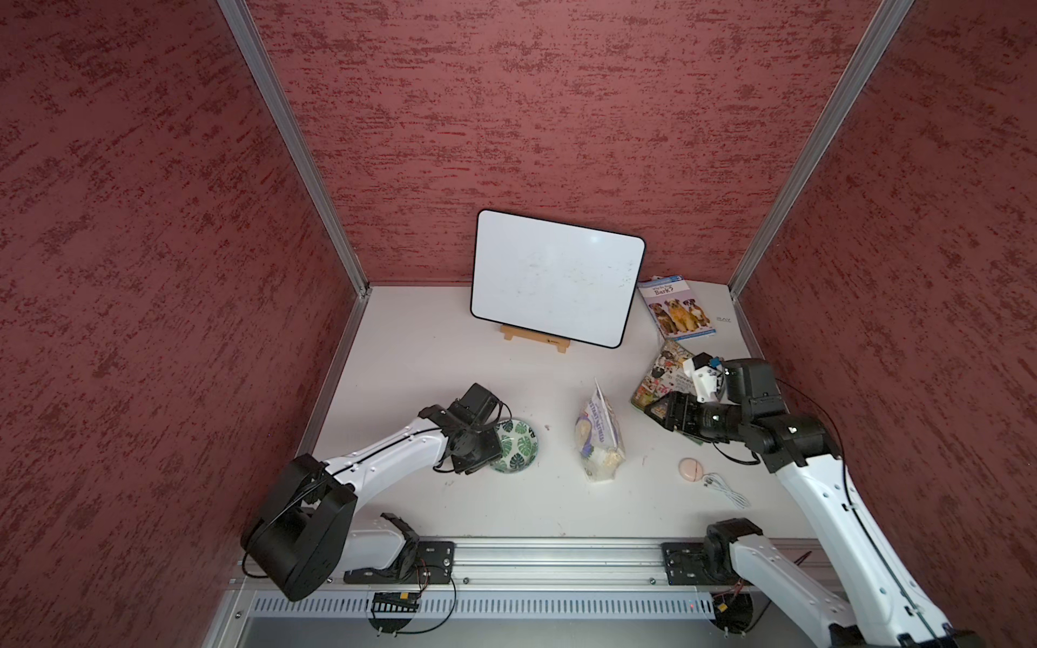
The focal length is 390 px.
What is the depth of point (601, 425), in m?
0.76
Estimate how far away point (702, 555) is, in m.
0.74
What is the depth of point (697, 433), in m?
0.65
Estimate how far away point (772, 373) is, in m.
0.56
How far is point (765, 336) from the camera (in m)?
1.13
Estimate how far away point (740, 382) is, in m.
0.58
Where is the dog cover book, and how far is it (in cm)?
(679, 315), 113.1 cm
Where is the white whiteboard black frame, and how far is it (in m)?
(572, 285), 0.975 m
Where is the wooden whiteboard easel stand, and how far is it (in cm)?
(563, 345), 105.1 cm
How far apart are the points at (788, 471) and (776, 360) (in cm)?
69.7
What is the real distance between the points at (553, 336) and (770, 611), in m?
0.70
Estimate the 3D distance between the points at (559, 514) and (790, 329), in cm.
75.3
